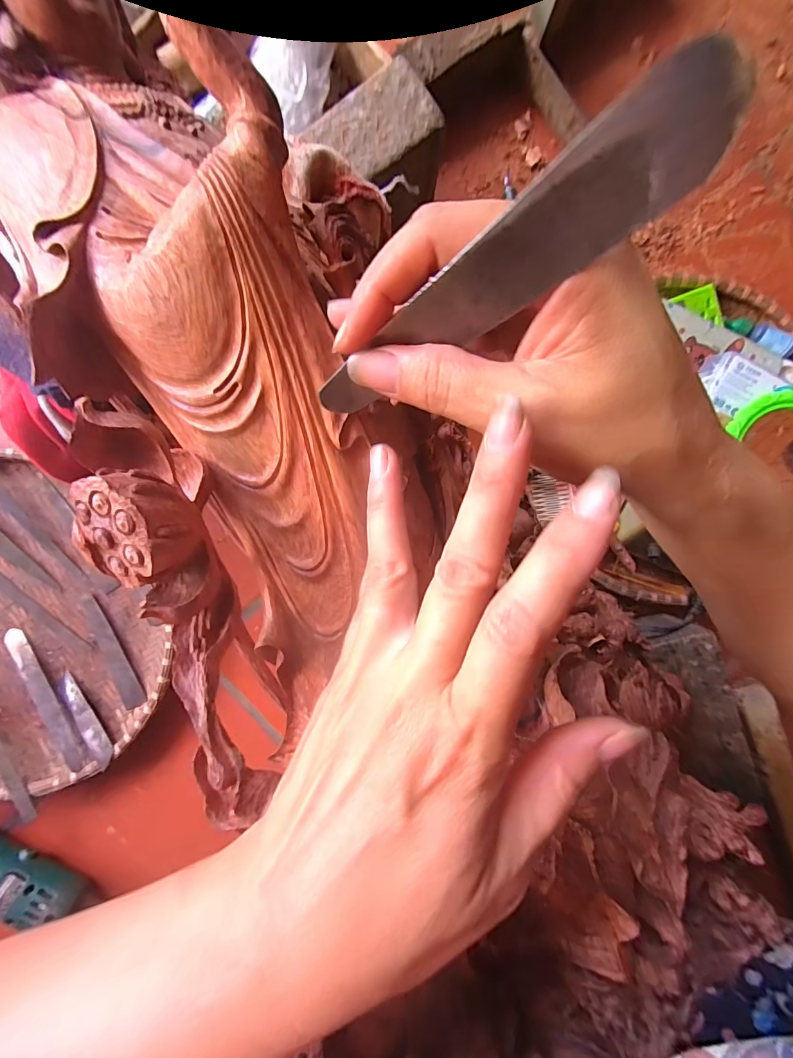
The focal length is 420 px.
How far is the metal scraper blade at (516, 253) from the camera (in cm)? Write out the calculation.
Endpoints: (348, 413), (747, 57)
Physical size ~ 15.3 cm
Size in the image = sqrt((747 - 348)**2 + (413 - 57)**2) = 535 px
Depth = focal length * physical size / size in the image = 420 * 15.3 / 535 = 12.0 cm
